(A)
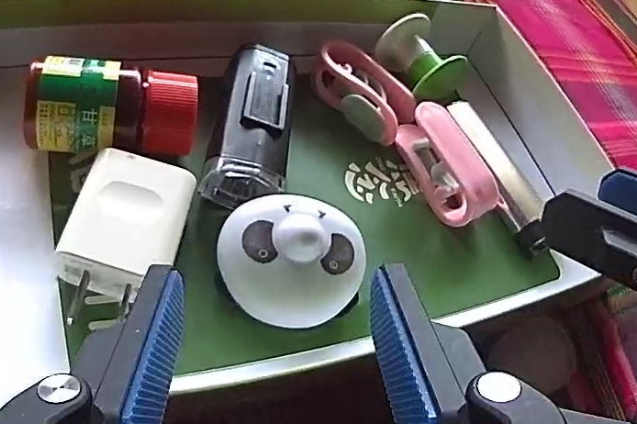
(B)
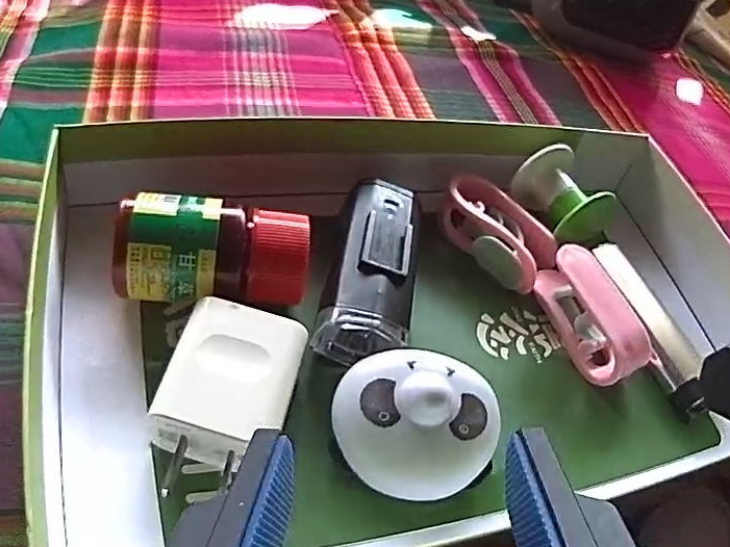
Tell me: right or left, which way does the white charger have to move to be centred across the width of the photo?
right
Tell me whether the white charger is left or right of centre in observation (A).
left
